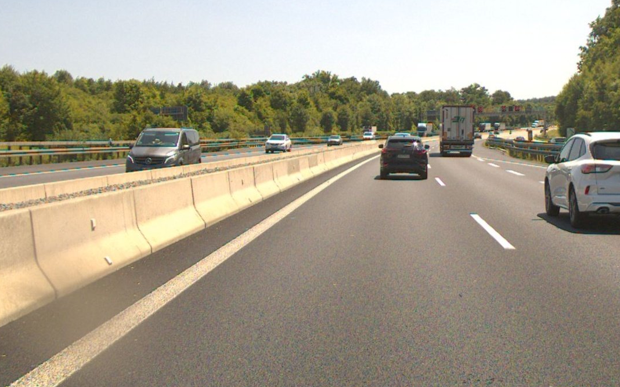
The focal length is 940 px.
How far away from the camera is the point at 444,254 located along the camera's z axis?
41.6 ft

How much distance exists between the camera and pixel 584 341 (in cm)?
701

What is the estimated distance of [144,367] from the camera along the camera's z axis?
6428 mm

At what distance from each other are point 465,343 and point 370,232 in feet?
27.0

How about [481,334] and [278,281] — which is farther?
[278,281]

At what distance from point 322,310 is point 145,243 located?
450cm

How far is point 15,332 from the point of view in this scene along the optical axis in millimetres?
7611

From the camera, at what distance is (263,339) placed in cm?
729

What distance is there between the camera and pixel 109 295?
399 inches

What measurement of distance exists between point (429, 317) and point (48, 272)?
142 inches

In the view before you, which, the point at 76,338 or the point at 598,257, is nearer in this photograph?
the point at 76,338

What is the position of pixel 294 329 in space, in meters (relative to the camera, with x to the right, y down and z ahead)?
(-0.12, 1.02, 7.46)

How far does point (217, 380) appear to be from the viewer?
605 centimetres

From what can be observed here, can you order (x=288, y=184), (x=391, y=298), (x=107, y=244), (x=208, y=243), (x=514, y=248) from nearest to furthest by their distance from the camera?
(x=391, y=298) → (x=107, y=244) → (x=514, y=248) → (x=208, y=243) → (x=288, y=184)

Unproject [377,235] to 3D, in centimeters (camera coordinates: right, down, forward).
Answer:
(107, 64, 1494)

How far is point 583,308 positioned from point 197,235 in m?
7.54

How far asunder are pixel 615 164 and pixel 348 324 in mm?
8152

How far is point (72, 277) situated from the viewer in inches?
374

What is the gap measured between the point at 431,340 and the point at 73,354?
2.58 m

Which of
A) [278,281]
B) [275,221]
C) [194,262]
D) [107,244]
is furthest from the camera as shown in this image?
[275,221]

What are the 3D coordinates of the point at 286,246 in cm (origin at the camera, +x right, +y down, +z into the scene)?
(-32, 70, 1333)

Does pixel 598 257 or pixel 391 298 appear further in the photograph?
pixel 598 257

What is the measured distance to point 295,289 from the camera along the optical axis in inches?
374
